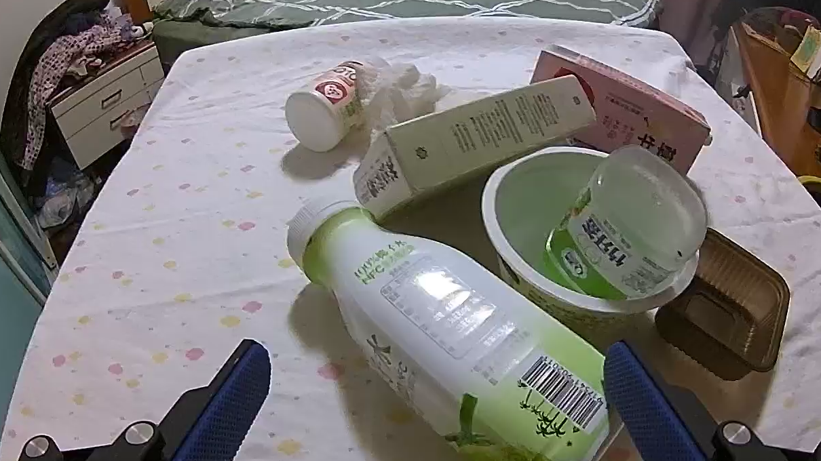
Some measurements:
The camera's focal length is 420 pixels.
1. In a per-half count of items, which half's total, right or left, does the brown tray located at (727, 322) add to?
right
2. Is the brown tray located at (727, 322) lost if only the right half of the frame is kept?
no
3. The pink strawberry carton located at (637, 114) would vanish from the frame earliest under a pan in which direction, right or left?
left
